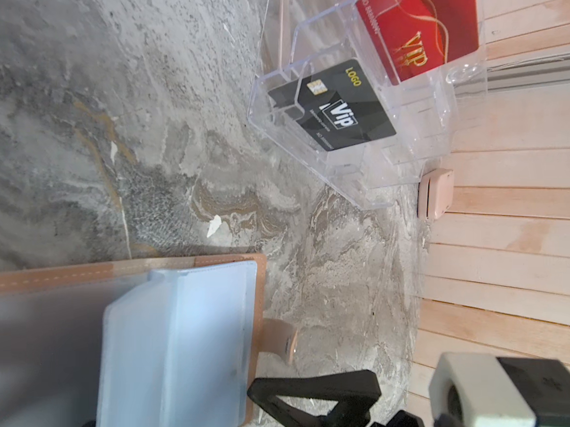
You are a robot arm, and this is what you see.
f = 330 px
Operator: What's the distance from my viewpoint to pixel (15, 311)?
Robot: I'd estimate 0.099 m.
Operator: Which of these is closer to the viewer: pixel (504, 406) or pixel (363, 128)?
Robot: Going with pixel (504, 406).
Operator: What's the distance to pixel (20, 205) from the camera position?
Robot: Roughly 0.101 m.
